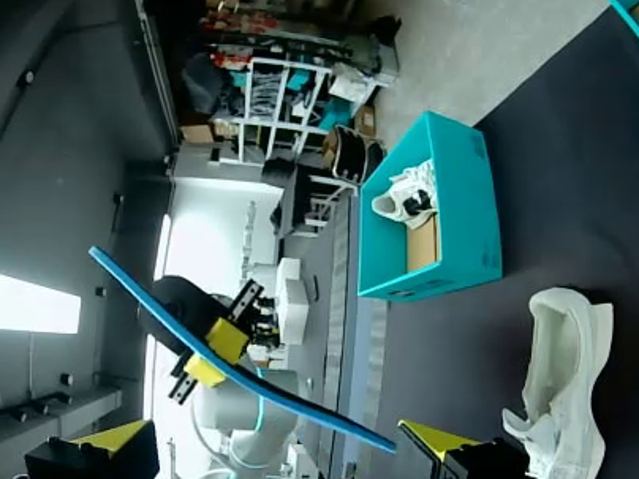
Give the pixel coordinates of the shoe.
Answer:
(562,391)

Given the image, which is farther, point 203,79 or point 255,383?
point 203,79

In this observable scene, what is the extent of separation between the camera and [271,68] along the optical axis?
3134 mm

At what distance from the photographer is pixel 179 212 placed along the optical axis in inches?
195.38

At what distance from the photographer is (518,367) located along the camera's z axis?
0.427 metres

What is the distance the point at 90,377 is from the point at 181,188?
10.817 ft

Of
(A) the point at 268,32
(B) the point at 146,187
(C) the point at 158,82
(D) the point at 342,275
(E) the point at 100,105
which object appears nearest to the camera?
(D) the point at 342,275

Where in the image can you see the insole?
[236,377]

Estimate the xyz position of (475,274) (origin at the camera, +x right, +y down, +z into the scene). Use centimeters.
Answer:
(26.0, 4.7, 50.9)

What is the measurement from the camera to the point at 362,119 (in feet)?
11.882

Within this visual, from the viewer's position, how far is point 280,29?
2792mm

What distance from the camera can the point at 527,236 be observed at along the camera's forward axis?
46.6cm

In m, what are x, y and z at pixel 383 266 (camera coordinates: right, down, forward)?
(0.167, 0.066, 0.854)

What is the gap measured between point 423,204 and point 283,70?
300.0cm

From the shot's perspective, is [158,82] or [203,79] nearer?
[203,79]

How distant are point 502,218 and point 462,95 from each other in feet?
5.868

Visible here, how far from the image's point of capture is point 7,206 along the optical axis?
1973mm

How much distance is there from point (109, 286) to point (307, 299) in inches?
151.89

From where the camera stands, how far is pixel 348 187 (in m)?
4.109
